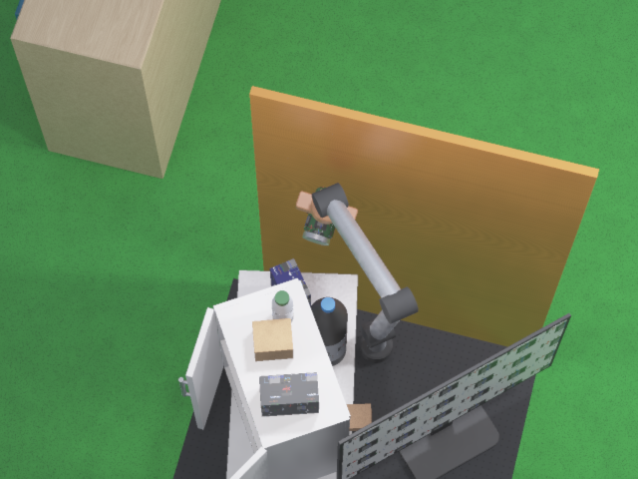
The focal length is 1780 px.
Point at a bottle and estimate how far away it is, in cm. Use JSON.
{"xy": [332, 326], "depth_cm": 389.3}
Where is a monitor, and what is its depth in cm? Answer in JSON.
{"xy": [450, 413], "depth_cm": 390.7}
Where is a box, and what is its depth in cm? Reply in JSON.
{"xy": [359, 415], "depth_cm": 405.3}
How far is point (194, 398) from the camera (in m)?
3.840
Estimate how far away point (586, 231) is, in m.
5.077
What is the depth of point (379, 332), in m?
3.916
